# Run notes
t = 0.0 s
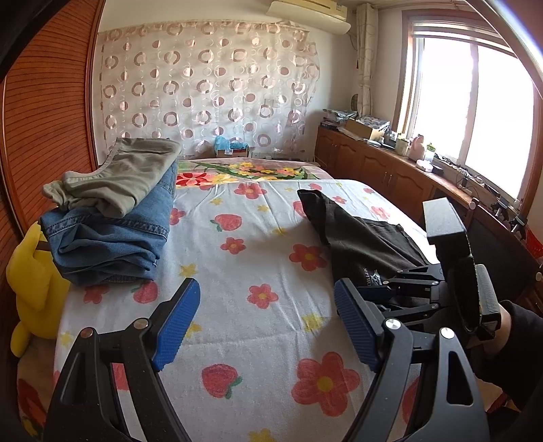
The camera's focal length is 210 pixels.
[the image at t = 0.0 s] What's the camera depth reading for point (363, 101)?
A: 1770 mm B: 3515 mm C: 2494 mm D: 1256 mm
A
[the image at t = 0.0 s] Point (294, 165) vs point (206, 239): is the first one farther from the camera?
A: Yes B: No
A
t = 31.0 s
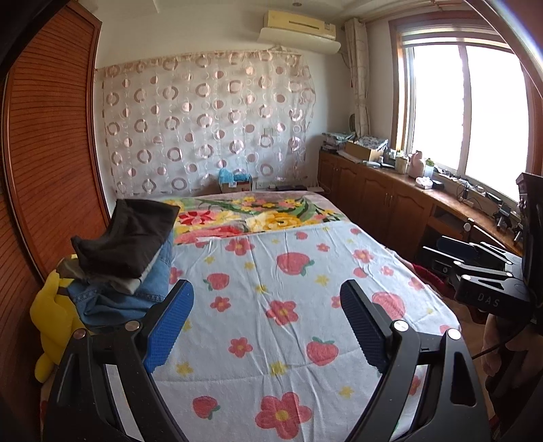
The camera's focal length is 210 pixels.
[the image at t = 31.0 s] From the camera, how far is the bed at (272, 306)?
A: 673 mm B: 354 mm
B
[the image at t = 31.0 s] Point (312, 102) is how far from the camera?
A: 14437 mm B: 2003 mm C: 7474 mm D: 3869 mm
B
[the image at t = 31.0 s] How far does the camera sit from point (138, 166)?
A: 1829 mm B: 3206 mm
A
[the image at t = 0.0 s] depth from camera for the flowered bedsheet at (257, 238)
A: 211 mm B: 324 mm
B
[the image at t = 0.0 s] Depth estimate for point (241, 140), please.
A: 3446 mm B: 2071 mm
B
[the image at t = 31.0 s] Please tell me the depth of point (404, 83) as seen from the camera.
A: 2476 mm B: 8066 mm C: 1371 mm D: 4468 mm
C
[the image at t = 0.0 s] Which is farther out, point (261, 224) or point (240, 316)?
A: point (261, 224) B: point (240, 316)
A
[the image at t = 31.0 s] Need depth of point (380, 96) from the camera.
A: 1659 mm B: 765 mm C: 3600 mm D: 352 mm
A
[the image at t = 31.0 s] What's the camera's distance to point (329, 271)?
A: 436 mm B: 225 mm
A
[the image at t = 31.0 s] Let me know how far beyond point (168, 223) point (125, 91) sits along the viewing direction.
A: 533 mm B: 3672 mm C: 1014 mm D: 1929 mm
C
